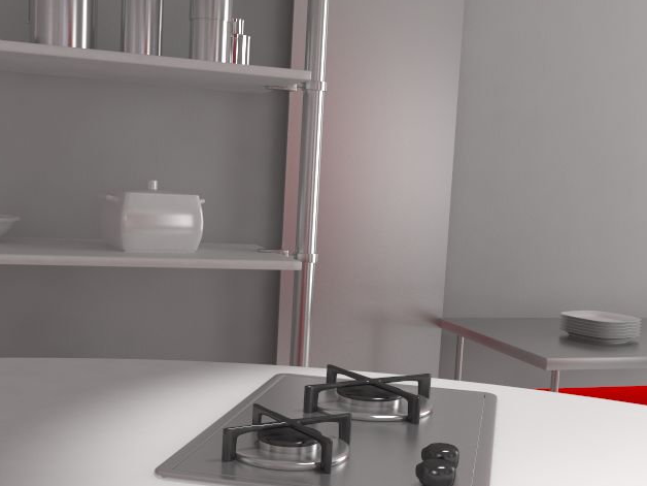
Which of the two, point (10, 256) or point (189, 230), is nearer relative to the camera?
point (10, 256)

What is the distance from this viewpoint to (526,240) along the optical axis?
337 centimetres

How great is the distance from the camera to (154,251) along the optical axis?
2.53 m

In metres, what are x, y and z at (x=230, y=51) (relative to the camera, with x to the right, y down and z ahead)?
(-0.25, -0.51, 2.50)

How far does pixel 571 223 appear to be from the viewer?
3425mm

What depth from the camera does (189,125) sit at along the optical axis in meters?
2.95

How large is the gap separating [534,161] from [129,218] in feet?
5.19

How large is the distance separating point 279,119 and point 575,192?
1.17 m

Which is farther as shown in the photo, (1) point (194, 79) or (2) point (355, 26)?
(2) point (355, 26)

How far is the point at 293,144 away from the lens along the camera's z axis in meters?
2.99

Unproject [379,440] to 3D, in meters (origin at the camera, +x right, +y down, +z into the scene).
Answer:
(0.06, 0.21, 0.95)

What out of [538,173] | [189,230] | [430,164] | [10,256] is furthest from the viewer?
[538,173]

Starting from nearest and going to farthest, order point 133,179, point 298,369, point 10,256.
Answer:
point 298,369, point 10,256, point 133,179

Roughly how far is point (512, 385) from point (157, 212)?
160cm

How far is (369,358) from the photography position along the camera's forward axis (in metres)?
3.14

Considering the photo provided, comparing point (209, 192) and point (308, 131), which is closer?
point (308, 131)

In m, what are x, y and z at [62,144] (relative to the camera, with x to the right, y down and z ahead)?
(-0.80, -0.30, 2.84)

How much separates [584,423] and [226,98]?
6.93 feet

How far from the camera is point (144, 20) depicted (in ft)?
7.97

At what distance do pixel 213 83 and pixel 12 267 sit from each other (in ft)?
2.75

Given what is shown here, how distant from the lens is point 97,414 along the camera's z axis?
1.02 meters

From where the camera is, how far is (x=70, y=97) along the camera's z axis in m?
2.83

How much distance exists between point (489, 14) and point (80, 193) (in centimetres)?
153
